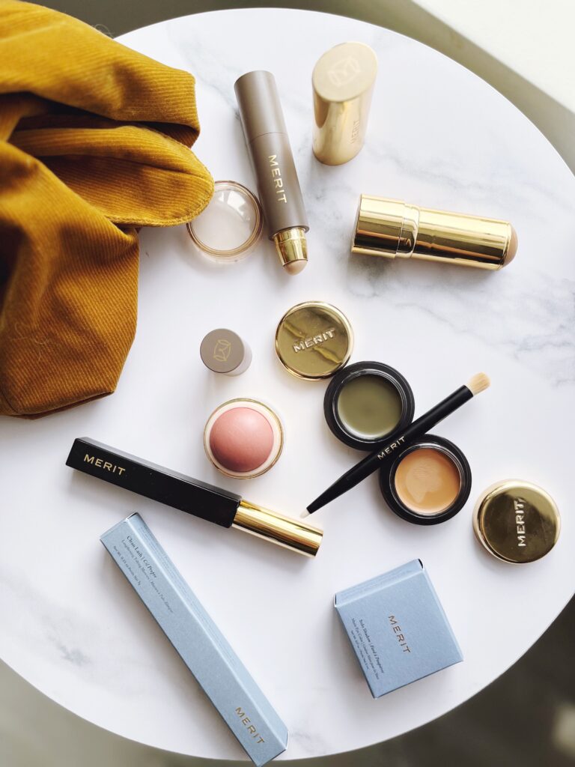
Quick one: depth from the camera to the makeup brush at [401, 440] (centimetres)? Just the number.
38.7
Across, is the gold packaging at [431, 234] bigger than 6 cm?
nope
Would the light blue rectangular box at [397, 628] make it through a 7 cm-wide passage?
yep
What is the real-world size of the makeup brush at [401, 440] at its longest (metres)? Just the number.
0.104
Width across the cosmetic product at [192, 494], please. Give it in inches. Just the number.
0.6
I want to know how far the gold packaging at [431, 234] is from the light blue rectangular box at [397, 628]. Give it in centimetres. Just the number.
17.8
